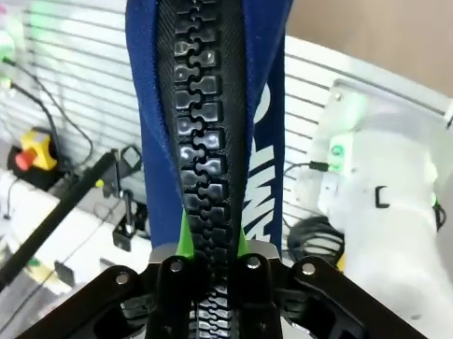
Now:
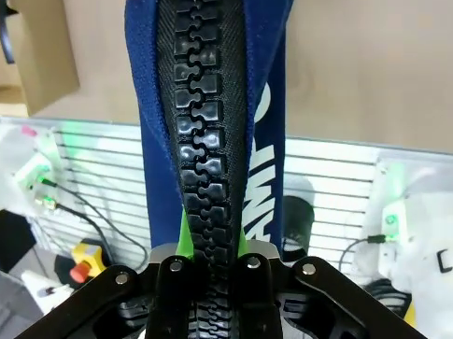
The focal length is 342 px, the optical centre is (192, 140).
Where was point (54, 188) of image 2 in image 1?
[13, 67]
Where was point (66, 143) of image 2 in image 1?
[32, 23]
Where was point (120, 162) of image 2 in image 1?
[82, 48]
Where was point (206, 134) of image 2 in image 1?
moved
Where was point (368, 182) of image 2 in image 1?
[320, 106]
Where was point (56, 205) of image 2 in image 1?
[11, 85]
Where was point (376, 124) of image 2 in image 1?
[331, 28]
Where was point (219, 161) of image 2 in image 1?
moved
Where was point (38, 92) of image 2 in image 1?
out of view
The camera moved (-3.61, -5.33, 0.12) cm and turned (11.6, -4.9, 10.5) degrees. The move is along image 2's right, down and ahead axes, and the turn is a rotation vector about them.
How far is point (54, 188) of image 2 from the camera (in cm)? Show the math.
In image 1: (13, 67)
Lens distortion: too large to triangulate
Estimated depth ≈ 69.2 cm
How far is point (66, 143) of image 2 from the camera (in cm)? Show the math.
In image 1: (32, 23)
Lens distortion: too large to triangulate
Estimated depth ≈ 65.0 cm
